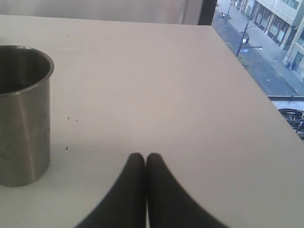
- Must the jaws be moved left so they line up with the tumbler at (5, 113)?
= yes
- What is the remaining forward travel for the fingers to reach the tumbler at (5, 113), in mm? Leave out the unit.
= 120
